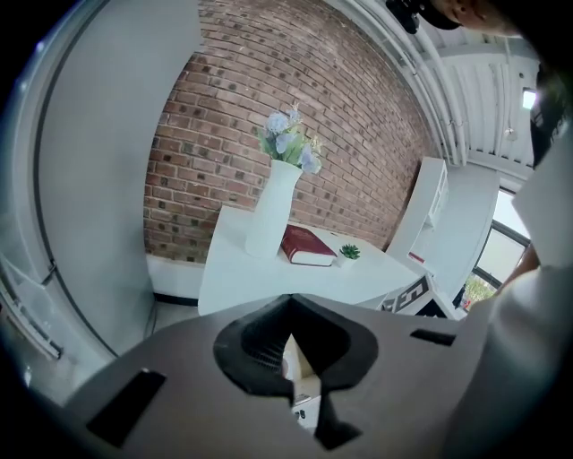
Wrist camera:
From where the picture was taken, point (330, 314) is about 7.2 centimetres away.
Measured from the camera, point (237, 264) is 28.3 centimetres away.
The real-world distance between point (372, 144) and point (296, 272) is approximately 109.7 centimetres.
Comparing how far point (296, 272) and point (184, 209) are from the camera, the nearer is point (296, 272).
